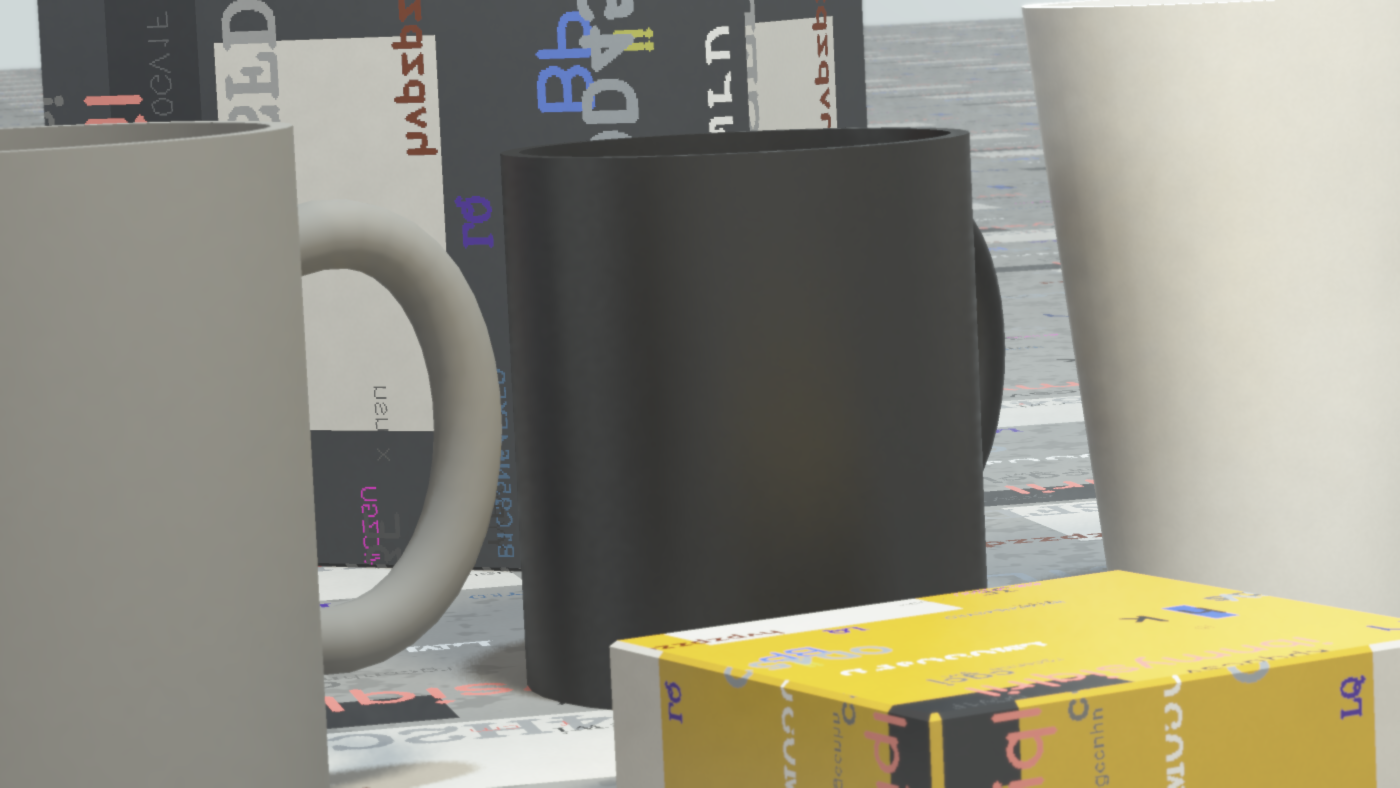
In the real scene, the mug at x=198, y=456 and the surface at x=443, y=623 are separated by 8.7 inches, point to point.
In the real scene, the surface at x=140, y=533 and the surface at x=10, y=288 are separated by 1.4 inches, point to point.
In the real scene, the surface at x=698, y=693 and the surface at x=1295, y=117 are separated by 6.7 inches, point to point.
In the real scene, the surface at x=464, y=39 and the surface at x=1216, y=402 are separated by 7.4 inches, point to point.
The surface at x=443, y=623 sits 30.6 inches from the camera.
